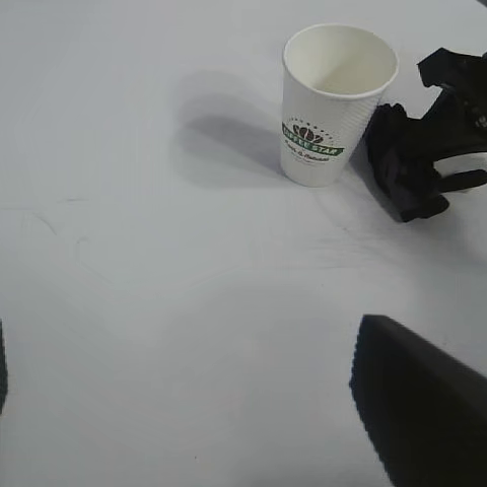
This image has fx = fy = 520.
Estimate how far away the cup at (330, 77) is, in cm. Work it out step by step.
Physical size ≈ 12.8 cm
Endpoints: (282, 165), (358, 28)
Size in pixels = sqrt((358 - 282)^2 + (165 - 28)^2) = 157 px
Depth = focal length * physical size / size in pixels = 520 * 12.8 / 157 = 42.4 cm
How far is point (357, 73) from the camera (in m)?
0.440
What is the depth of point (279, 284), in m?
0.425
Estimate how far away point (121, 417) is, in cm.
36.9
